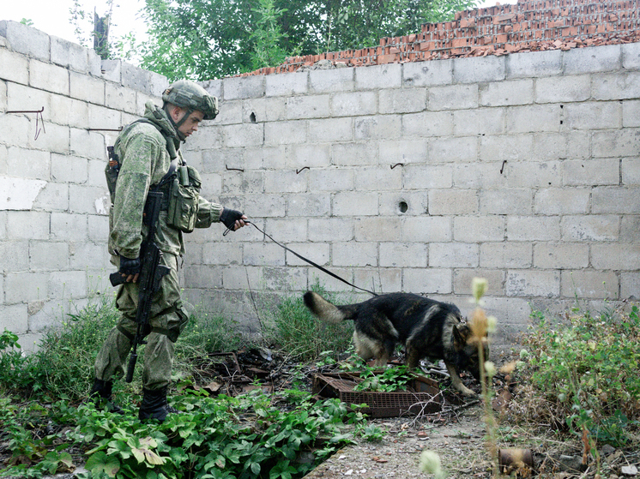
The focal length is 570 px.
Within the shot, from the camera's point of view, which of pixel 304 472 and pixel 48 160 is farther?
pixel 48 160

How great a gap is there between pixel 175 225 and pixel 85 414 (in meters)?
1.21

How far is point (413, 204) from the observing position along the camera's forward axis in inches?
222

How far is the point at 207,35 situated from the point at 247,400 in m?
12.0

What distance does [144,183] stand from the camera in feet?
10.8

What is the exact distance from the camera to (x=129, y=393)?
4.03m

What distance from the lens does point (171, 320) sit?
3.46 meters

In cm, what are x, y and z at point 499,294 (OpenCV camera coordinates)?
(169, 52, 534)

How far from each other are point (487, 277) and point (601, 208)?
3.79 feet

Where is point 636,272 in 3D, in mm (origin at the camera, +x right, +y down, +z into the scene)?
(2744, 283, 4938)

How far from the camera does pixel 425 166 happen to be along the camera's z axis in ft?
18.3

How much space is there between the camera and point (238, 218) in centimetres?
407

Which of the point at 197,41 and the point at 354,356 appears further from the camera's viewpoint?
the point at 197,41

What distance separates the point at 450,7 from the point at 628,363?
12.8m

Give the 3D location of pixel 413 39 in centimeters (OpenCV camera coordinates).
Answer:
(97, -207, 590)

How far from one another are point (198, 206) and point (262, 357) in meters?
1.90

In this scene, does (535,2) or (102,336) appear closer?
(102,336)

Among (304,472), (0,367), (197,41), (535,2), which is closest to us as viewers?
(304,472)

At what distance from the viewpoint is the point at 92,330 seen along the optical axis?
4562 mm

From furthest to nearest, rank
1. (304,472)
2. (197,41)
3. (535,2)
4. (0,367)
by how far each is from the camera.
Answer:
1. (197,41)
2. (535,2)
3. (0,367)
4. (304,472)

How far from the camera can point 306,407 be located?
11.5ft

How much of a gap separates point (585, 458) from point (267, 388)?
8.49ft

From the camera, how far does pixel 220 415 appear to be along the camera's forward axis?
126 inches
